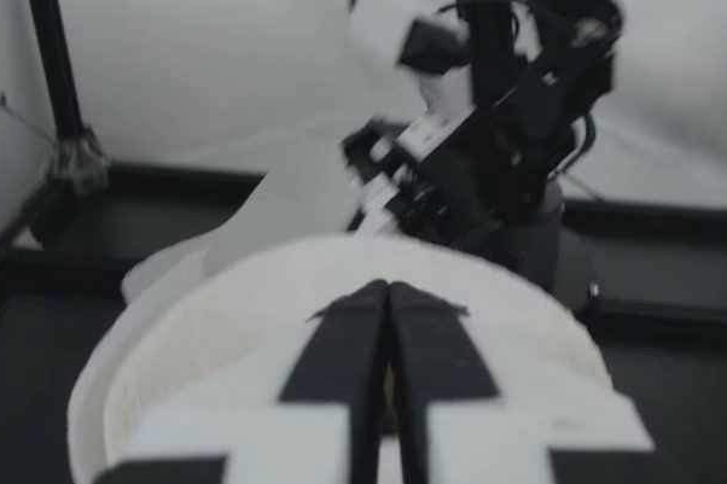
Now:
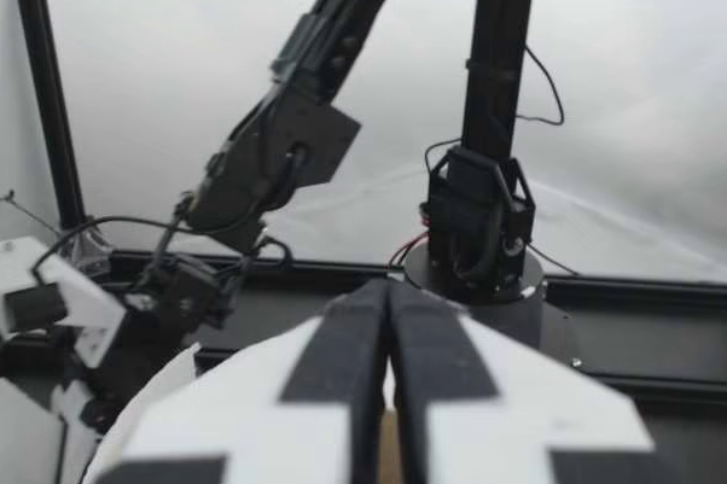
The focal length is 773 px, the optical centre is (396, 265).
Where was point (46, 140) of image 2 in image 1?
[40, 43]
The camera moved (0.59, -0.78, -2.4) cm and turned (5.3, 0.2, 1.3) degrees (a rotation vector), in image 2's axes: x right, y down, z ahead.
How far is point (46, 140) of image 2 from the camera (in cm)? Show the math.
Match in image 1: (40, 43)
Lens distortion: small
Without the rotation = (40, 43) rotated by (-5.3, -0.2, -1.3) degrees = (40, 126)
Parallax in y = 126 - 140 = -14 px
Pixels from centre = 126 - 265 = -139 px
Depth = (focal length × move down - pixels from centre × move ahead) / parallax = (773 × (-0.78) - (-139) × (-2.4)) / (-14) = (-602.94 - 333.6) / (-14) = -936.54 / (-14) = 66.9 cm
